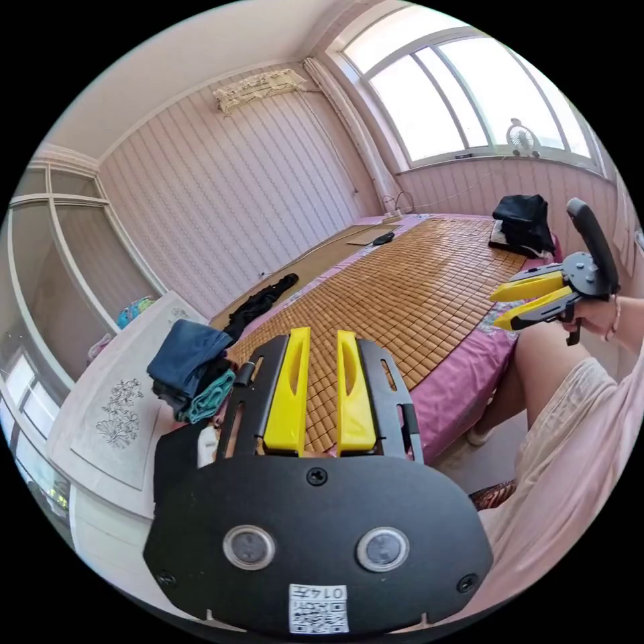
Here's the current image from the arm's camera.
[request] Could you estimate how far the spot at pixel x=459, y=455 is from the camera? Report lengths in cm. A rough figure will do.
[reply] 64 cm
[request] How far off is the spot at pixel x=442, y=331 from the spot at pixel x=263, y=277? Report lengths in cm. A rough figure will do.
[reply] 214 cm
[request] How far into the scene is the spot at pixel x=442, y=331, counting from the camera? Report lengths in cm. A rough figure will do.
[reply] 53 cm
